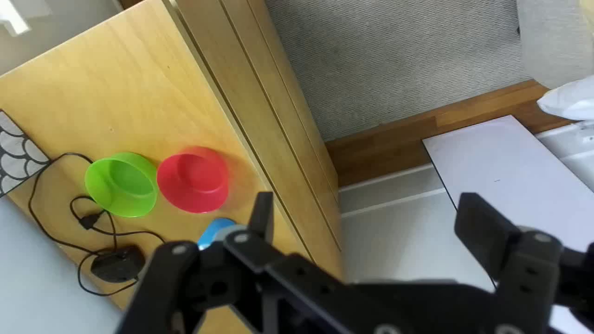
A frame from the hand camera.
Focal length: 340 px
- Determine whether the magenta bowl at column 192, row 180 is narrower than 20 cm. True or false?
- true
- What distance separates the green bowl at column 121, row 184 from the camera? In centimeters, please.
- 62 cm
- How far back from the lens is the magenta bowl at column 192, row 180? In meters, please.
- 0.60 m
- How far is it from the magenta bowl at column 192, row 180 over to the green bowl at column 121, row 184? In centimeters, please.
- 13 cm
